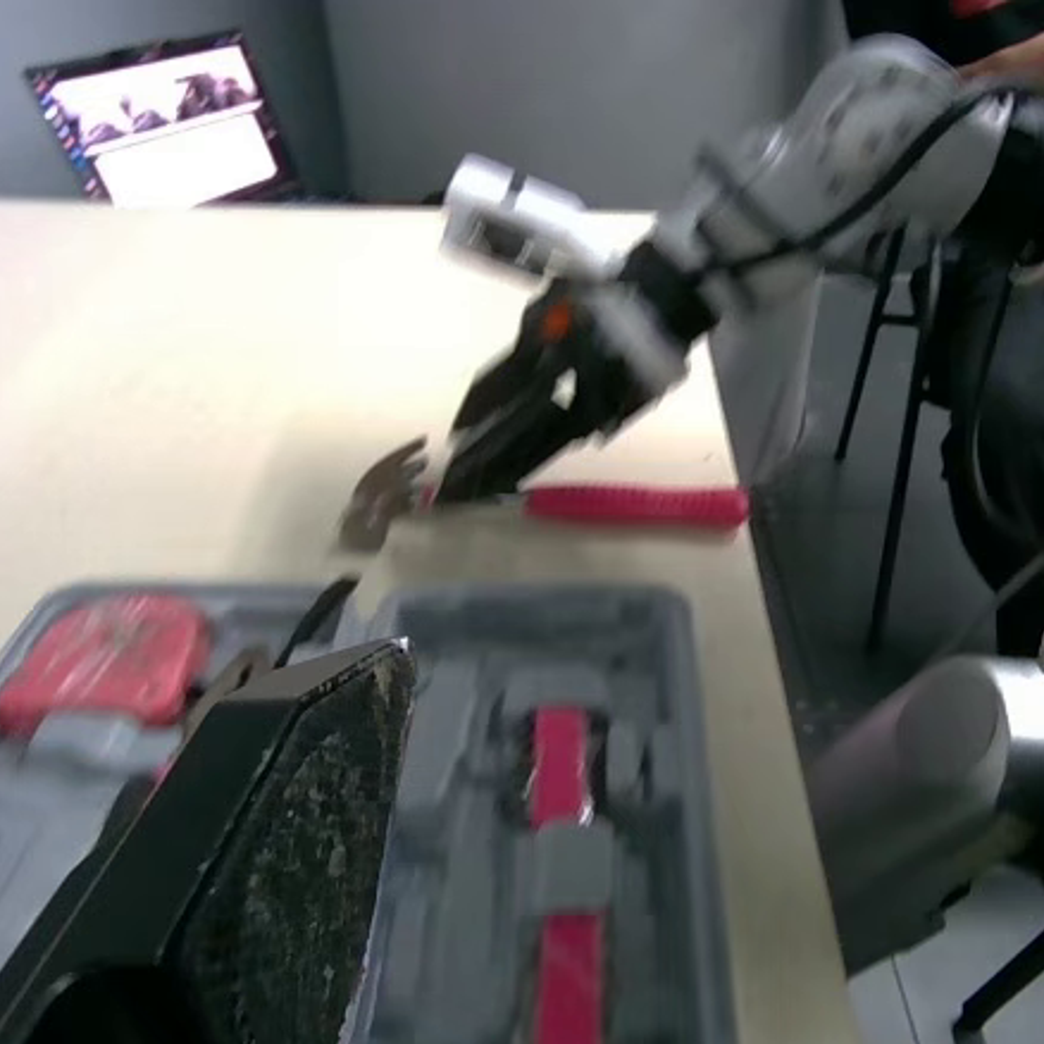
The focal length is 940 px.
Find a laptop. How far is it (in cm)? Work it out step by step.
Location: (163, 125)
Opposite edges: (64, 154), (270, 112)
Apparent span = sqrt((270 - 64)**2 + (154 - 112)**2) = 210 px
Real span ~ 24.2 cm
Depth = focal length * real span / apparent span = 940 * 24.2 / 210 = 108.3 cm
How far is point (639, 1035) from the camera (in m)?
0.24
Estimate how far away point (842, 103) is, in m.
0.33
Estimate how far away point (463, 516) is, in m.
0.41
